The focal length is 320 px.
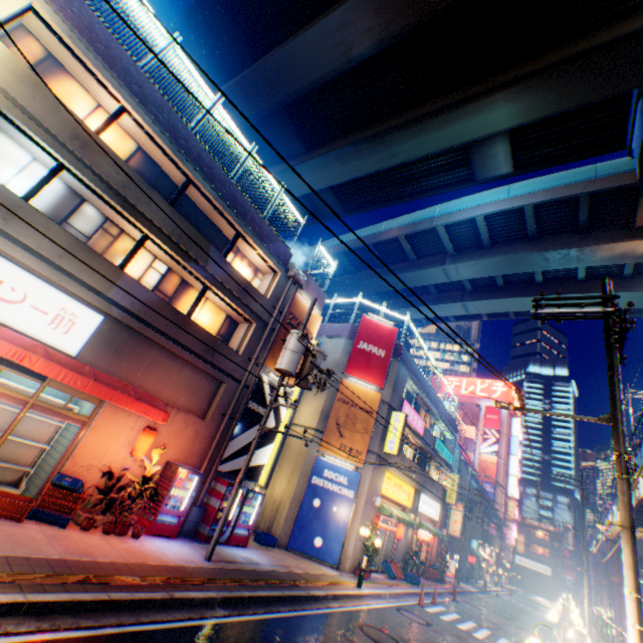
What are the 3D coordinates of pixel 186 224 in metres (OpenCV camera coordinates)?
(-5.06, -3.63, 12.04)

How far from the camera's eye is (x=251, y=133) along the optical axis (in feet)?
86.9

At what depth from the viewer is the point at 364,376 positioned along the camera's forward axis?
19.7 metres

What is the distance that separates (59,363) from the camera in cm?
853

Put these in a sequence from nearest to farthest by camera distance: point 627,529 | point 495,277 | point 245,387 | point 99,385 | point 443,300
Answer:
point 627,529
point 99,385
point 245,387
point 495,277
point 443,300

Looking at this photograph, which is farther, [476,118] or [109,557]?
[476,118]

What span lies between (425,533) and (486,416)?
1660 inches

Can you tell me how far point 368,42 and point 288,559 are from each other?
26078 millimetres

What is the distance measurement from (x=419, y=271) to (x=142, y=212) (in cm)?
2454

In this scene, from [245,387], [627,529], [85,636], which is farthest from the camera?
[245,387]

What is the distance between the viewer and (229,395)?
532 inches

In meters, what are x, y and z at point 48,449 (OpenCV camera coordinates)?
(-8.35, 3.92, 9.84)

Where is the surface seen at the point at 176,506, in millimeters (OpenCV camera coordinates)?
(-4918, 6279, 10891)

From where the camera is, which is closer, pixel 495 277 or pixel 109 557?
pixel 109 557

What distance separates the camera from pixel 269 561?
12.4 m

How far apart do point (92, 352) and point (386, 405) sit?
1516 centimetres

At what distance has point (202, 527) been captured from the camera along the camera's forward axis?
38.8 ft

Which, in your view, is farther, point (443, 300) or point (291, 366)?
point (443, 300)

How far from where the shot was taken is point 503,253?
25.5 meters

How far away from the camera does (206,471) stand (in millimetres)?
12617

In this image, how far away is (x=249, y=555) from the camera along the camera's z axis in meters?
12.2

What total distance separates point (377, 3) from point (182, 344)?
1903cm

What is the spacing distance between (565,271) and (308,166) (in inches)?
892
